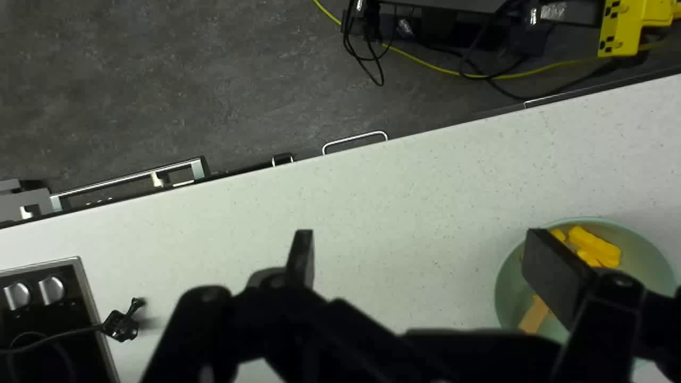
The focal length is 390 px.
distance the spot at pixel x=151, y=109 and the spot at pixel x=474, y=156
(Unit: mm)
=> ~1535 millimetres
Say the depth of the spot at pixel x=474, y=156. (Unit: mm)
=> ~470 millimetres
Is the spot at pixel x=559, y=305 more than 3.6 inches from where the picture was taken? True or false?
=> true
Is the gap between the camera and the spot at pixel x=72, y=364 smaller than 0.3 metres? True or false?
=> false
